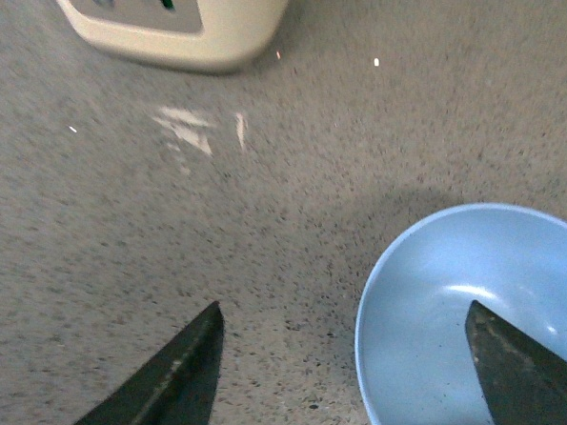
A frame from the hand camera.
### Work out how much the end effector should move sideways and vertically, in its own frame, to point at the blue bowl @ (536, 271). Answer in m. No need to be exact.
0.11 m right and 0.04 m down

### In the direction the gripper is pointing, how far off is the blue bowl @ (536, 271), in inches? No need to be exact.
3 in

